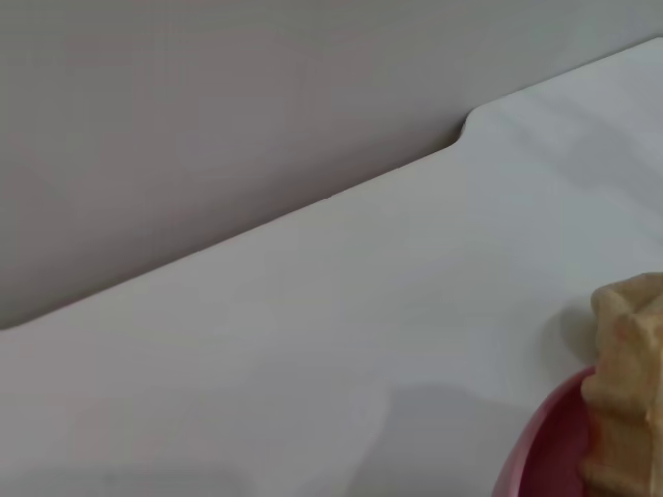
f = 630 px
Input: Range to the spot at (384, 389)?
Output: Approx. 11.6 inches.
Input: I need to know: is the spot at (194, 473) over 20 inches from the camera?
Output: No.
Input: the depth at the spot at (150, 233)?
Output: Approx. 13.5 inches.
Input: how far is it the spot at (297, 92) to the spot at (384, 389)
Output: Approx. 6.5 inches.
